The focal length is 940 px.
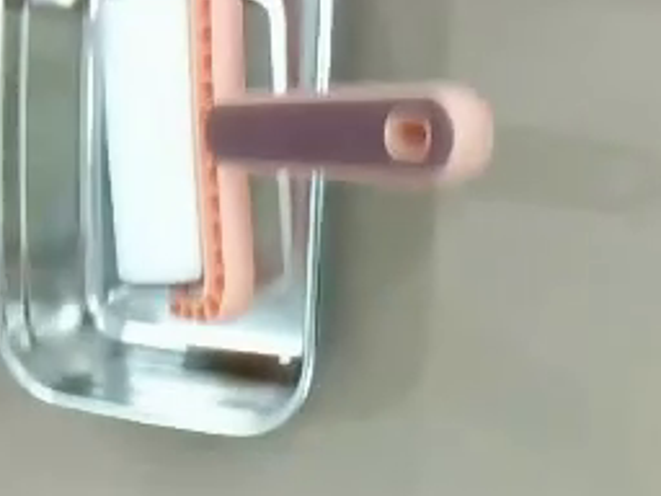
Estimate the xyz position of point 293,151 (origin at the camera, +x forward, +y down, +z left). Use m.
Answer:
(0.271, -0.028, 0.011)

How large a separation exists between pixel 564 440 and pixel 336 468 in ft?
0.303

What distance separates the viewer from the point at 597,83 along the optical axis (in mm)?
319

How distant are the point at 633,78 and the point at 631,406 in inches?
4.75

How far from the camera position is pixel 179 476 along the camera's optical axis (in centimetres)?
39.4

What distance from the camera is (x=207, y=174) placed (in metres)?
0.314

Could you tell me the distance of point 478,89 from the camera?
0.331m

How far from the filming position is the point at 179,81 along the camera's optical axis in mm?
314

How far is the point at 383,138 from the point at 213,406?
0.132m

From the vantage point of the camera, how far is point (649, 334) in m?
0.326

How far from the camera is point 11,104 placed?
1.089 feet

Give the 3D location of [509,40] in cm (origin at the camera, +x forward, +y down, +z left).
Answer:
(32.5, -7.5, -6.3)

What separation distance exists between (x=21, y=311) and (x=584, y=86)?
0.225m

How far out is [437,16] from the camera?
0.331m

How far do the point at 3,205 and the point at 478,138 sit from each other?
0.191 metres

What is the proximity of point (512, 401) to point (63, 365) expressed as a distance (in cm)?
17.3

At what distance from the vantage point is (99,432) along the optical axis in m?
0.403

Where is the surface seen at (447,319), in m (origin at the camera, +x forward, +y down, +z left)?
(0.348, 0.026, -0.044)
